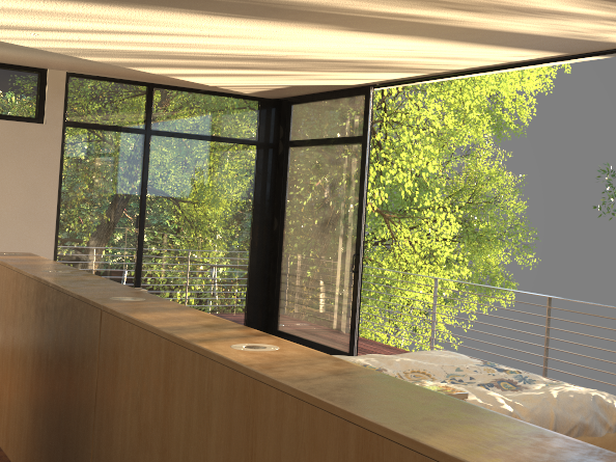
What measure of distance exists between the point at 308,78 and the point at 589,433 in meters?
3.61

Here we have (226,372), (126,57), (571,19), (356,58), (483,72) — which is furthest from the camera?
(483,72)

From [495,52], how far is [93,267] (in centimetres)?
506

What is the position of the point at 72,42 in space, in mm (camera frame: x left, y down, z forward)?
(900, -732, 3685)

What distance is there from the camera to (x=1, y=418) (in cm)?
527

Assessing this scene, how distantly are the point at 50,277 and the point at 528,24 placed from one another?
2570mm

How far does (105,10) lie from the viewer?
2897 millimetres

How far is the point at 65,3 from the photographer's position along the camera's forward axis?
8.94 feet

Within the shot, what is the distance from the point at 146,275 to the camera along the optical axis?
9.24m

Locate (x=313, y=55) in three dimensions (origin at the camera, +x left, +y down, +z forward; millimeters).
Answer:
(-32, -919, 4819)

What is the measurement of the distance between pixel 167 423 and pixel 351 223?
5.46 m

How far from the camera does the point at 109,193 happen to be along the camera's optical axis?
9032mm

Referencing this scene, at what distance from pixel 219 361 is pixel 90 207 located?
6646mm

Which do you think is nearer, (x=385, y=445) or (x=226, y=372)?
(x=385, y=445)

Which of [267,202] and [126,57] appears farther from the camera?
[267,202]

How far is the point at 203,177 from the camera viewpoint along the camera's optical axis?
9.44m

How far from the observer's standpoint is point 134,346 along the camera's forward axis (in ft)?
10.7

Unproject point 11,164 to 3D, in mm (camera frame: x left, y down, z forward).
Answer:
(2581, -594, 8537)

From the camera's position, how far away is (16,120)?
28.2 feet

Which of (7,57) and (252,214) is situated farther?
(252,214)

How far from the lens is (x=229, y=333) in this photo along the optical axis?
3009 millimetres

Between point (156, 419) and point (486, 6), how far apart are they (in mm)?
1790

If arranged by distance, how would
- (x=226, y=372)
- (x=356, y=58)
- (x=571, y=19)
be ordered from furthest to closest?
1. (x=356, y=58)
2. (x=571, y=19)
3. (x=226, y=372)
